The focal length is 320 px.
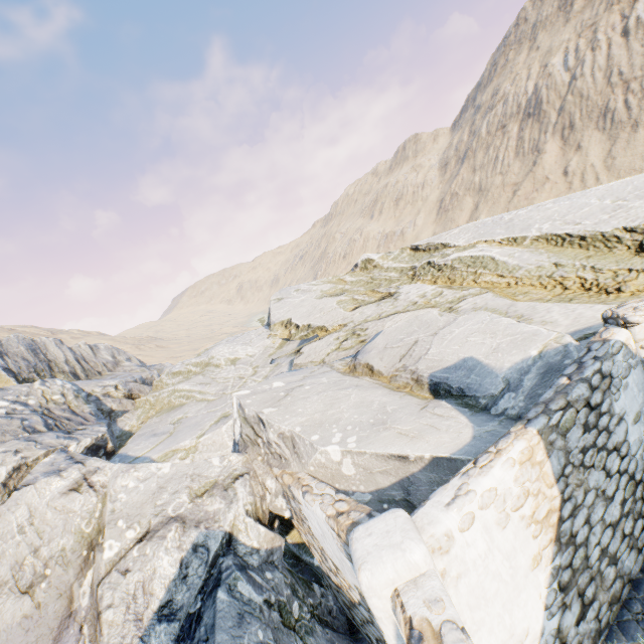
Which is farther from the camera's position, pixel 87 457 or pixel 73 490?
pixel 87 457

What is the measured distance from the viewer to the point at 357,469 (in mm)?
5520

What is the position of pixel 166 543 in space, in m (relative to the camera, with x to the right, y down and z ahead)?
(-2.62, 3.74, 5.43)

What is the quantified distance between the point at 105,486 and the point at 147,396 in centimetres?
1103

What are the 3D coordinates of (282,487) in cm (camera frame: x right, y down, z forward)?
(-75, 313, 608)

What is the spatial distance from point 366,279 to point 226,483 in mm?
10873

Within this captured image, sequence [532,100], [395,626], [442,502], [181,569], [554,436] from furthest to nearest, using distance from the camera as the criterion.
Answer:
[532,100], [181,569], [554,436], [442,502], [395,626]

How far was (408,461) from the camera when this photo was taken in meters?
5.20

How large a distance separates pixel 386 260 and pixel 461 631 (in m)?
13.9

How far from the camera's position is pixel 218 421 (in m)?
9.73

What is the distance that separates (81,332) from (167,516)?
82139mm

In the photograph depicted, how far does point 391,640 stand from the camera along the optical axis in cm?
300

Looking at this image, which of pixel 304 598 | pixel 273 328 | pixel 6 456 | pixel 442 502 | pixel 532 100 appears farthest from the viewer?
pixel 532 100

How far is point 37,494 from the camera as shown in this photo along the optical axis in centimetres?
641

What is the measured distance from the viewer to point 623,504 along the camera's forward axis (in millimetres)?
4848

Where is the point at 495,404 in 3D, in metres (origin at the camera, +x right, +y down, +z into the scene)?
(3.14, 1.48, 5.82)

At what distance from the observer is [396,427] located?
5770 mm

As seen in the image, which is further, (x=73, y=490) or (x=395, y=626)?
(x=73, y=490)

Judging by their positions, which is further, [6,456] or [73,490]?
[6,456]

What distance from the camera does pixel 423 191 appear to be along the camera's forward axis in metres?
71.3

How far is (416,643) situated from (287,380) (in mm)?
5874

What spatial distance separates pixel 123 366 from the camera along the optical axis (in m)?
25.5

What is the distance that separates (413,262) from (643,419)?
9706 millimetres
